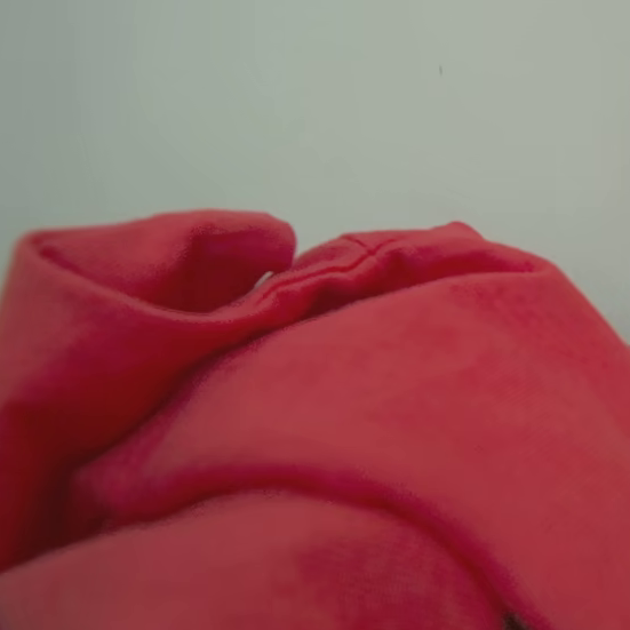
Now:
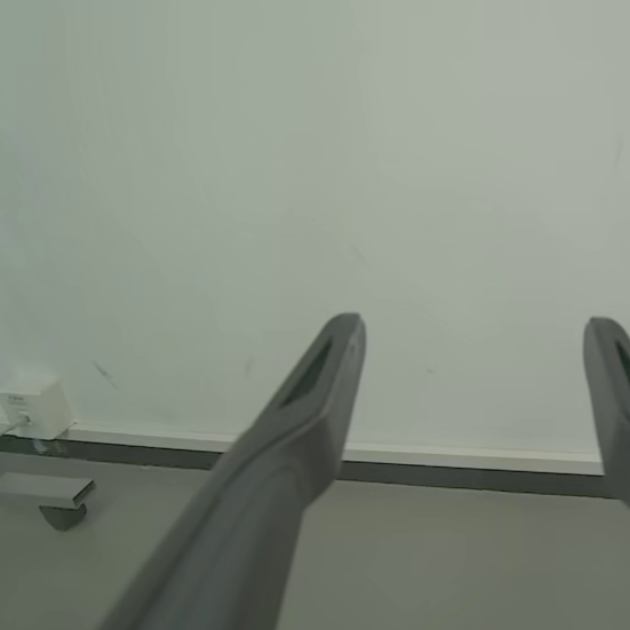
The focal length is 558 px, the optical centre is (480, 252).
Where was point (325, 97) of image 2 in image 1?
[47, 87]
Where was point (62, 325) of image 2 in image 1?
out of view
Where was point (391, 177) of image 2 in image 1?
[124, 179]
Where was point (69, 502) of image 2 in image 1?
out of view
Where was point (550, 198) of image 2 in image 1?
[294, 211]
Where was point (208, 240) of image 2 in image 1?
out of view
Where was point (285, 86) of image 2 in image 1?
out of view
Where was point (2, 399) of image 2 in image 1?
out of view
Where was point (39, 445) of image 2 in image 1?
out of view
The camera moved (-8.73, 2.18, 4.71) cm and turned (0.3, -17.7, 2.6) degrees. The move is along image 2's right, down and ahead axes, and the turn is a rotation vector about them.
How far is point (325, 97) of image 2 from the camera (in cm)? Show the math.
Same point in image 1: (47, 87)
Lens distortion: too large to triangulate
Depth ≈ 61.4 cm
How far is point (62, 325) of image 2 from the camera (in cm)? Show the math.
Same point in image 1: out of view, so can't triangulate
Depth ≈ 79.7 cm
